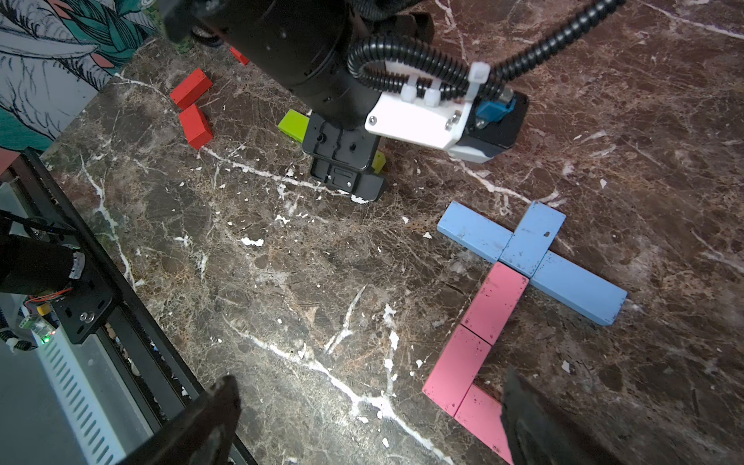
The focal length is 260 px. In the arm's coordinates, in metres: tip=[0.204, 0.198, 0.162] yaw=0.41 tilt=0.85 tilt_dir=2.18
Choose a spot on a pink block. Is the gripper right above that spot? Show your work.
Pink block: pixel (494, 302)
Going straight down, the gripper lands at: (406, 362)
Gap right in the picture: about 0.076 m
Gap up in the picture: about 0.045 m
Picture right, in the arm's axes = (cos(yaw), sin(yaw)) = (cos(0.41), sin(0.41)) = (0.917, 0.399)
Picture up, in the arm's axes = (-sin(yaw), cos(yaw)) = (-0.399, 0.917)
Move = gap right * picture right + gap up * picture up = 0.076 * (0.917, 0.399) + 0.045 * (-0.399, 0.917) = (0.052, 0.072) m
Goal = tip + move = (0.204, 0.198) + (0.052, 0.072) = (0.256, 0.270) m
Distance to move = sqrt(0.052^2 + 0.072^2) = 0.089 m
Lined up (within 0.02 m)? 0.089 >= 0.02, so no
